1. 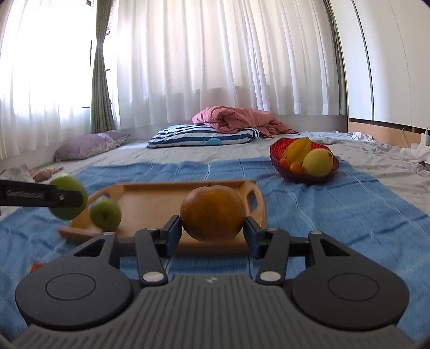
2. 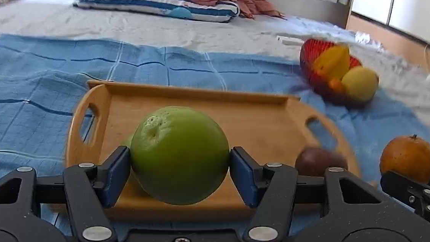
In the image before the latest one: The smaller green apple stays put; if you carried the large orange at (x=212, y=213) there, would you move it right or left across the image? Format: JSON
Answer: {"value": "left"}
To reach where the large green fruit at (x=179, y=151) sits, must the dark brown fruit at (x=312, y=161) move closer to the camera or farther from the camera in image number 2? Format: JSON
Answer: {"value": "closer"}
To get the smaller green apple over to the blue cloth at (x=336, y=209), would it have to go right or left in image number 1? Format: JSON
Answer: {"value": "right"}
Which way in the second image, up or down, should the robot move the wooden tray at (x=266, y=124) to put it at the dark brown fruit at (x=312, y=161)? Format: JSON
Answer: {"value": "down"}
